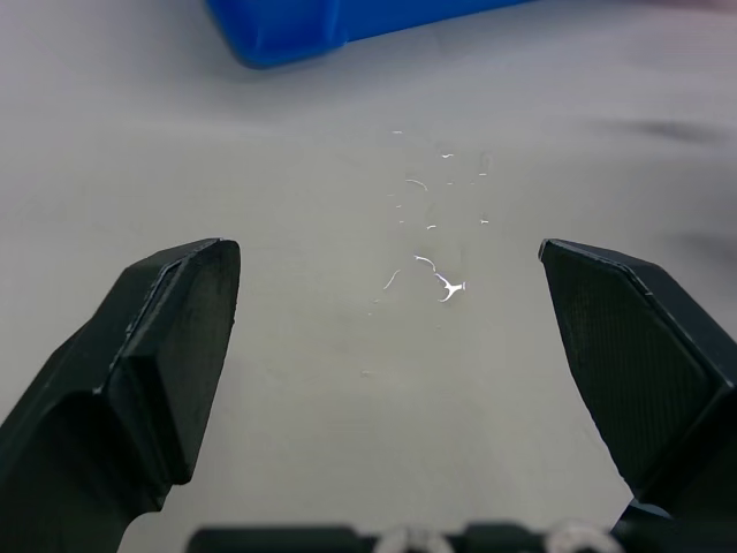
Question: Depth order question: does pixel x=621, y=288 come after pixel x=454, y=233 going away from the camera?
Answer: Nope.

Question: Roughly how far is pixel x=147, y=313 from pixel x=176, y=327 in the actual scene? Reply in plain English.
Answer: Going straight from pixel x=147, y=313 to pixel x=176, y=327 covers 0.4 centimetres.

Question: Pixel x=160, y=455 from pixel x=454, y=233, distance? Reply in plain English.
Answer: As the crow flies, pixel x=160, y=455 to pixel x=454, y=233 is 15.0 centimetres.

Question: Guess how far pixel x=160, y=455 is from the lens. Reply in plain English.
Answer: The distance between the lens and pixel x=160, y=455 is 6.4 centimetres.

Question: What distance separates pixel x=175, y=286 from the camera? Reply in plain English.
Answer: The distance between the camera and pixel x=175, y=286 comes out to 6.7 centimetres.

